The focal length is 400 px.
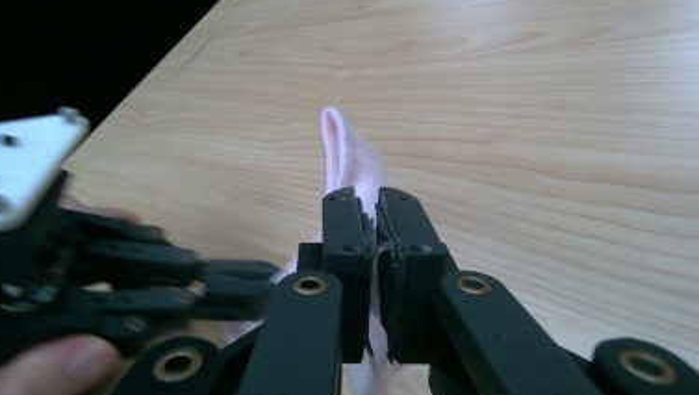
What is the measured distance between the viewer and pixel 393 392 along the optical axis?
0.17 metres

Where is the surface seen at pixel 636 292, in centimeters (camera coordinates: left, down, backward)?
(-10.9, 3.6, -15.5)

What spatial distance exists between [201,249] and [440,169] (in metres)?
0.17

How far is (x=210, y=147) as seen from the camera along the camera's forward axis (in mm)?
346

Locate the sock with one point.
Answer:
(343, 145)

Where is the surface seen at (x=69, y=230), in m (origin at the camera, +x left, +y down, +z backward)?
(0.125, 0.015, -0.175)

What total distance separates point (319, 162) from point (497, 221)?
0.413 feet

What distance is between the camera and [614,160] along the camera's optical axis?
19.1cm

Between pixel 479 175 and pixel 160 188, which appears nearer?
pixel 479 175

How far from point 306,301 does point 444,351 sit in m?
0.03

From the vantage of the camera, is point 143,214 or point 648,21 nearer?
point 648,21

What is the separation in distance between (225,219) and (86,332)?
0.447 feet

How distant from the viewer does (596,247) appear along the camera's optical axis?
17.0cm

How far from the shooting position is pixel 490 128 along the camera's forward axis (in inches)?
9.14

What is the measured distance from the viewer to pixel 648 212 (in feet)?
0.56

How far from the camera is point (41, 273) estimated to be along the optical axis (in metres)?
0.15

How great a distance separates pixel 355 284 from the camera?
8.0cm
